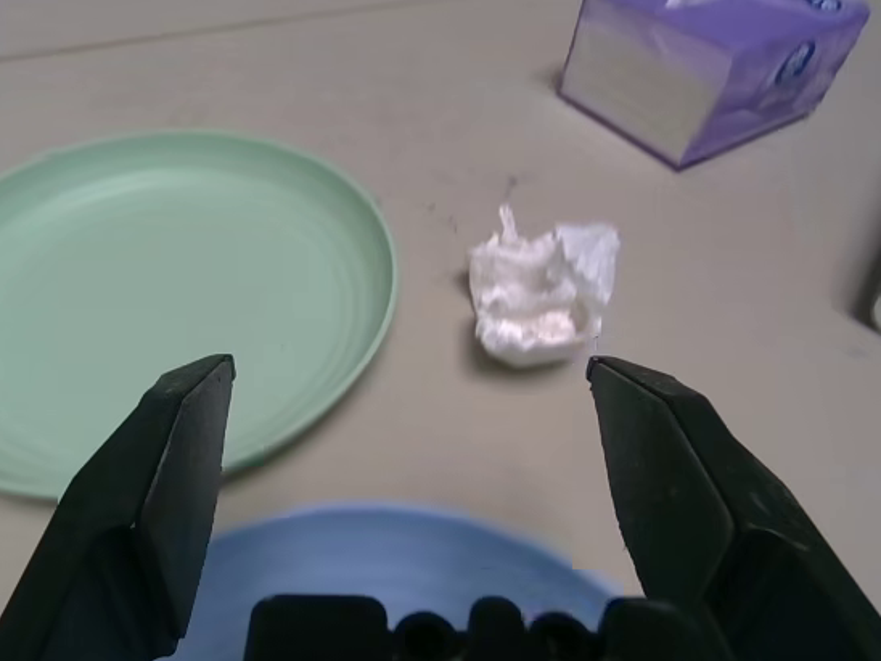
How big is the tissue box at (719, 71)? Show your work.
True size ≈ 14.7 cm
Edges: (565, 70), (835, 73)
Size in pixels = √((835 - 565)² + (73 - 70)²) = 270 px
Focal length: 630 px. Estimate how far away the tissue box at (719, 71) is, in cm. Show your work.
Distance from the camera = focal length · true size / size in pixels = 630 · 14.7 / 270 = 34.3 cm
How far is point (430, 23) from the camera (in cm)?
46.3
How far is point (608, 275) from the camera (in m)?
0.241
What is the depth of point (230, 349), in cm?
24.5
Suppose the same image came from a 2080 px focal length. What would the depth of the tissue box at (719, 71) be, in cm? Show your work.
Distance from the camera = focal length · true size / size in pixels = 2080 · 14.7 / 270 = 113.2 cm
